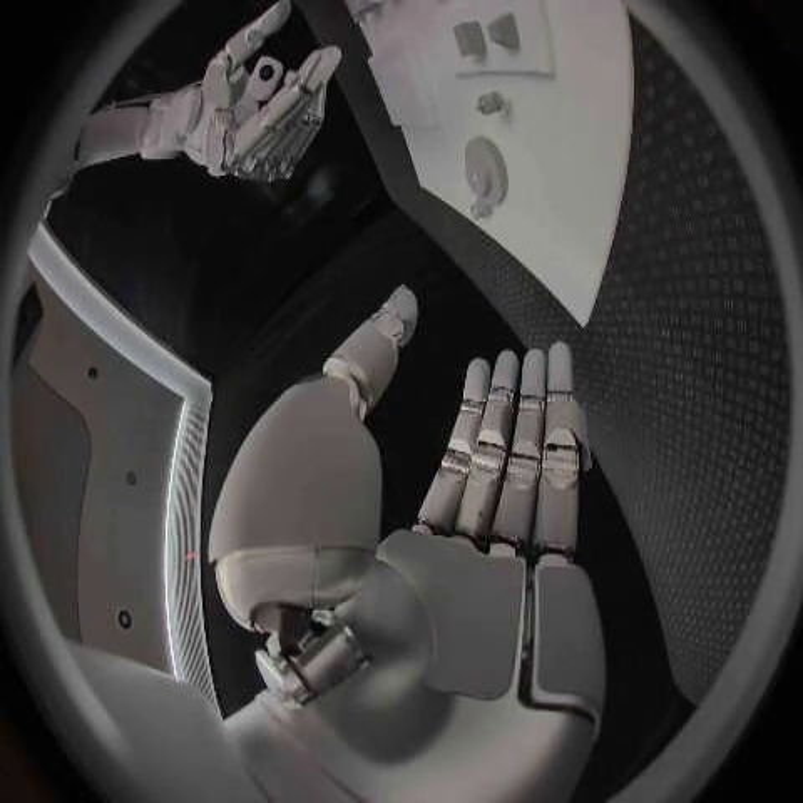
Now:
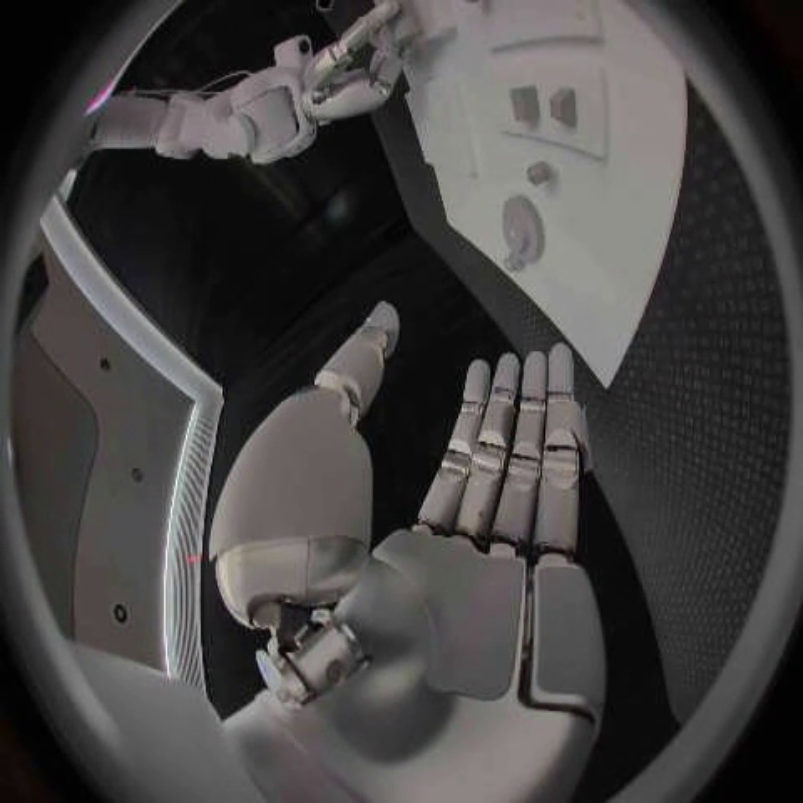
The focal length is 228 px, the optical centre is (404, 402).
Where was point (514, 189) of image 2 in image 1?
[472, 131]
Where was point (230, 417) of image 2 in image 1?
[219, 410]
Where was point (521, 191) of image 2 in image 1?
[479, 131]
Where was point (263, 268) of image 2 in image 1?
[245, 255]
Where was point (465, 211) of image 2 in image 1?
[433, 167]
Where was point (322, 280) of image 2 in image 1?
[305, 261]
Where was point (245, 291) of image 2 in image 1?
[228, 281]
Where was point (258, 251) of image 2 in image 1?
[239, 239]
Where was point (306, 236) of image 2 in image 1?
[287, 219]
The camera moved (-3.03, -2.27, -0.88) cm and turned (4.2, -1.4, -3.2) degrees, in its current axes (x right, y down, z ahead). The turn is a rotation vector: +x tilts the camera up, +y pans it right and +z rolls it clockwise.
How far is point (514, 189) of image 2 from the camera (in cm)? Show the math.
In image 1: (472, 131)
Lens distortion: too large to triangulate
Estimated depth ≈ 18.6 cm
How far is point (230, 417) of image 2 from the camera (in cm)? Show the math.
In image 1: (219, 410)
Lens distortion: too large to triangulate
Estimated depth ≈ 164.3 cm
